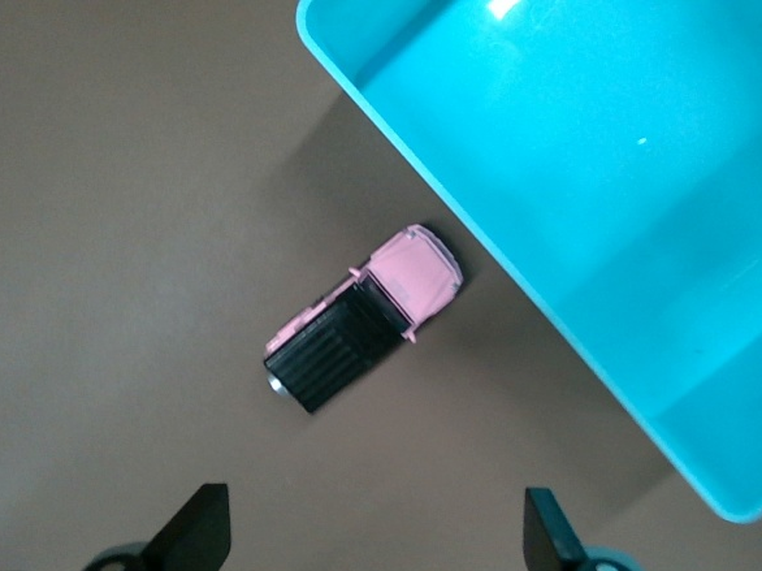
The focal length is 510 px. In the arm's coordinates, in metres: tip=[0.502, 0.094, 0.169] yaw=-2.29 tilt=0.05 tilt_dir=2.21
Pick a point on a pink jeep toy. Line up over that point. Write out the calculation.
Pink jeep toy: at (334, 341)
Where the gripper would land: (398, 360)
Offset right in the image: about -0.033 m
Offset up in the image: about 0.026 m
Image right, in the arm's axes = (cos(yaw), sin(yaw)) = (cos(-2.29), sin(-2.29)) = (-0.659, -0.752)
Image up, in the arm's axes = (-sin(yaw), cos(yaw)) = (0.752, -0.659)
Move = offset right * image right + offset up * image up = -0.033 * (-0.659, -0.752) + 0.026 * (0.752, -0.659) = (0.041, 0.008) m
New position = tip + move = (0.502, 0.094) + (0.041, 0.008) = (0.543, 0.102) m
Length of the move = sqrt(0.041^2 + 0.008^2) = 0.042 m
Lined up before moving (within 0.02 m)? 0.042 >= 0.02, so no
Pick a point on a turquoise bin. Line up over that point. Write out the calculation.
Turquoise bin: at (628, 148)
Where the gripper would land: (398, 360)
Offset right in the image: about 0.145 m
Offset up in the image: about 0.135 m
Image right, in the arm's axes = (cos(yaw), sin(yaw)) = (cos(-2.29), sin(-2.29)) = (-0.659, -0.752)
Image up, in the arm's axes = (-sin(yaw), cos(yaw)) = (0.752, -0.659)
Move = offset right * image right + offset up * image up = 0.145 * (-0.659, -0.752) + 0.135 * (0.752, -0.659) = (0.006, -0.198) m
New position = tip + move = (0.502, 0.094) + (0.006, -0.198) = (0.508, -0.104) m
Length of the move = sqrt(0.006^2 + (-0.198)^2) = 0.198 m
Lined up before moving (within 0.02 m)? 0.198 >= 0.02, so no
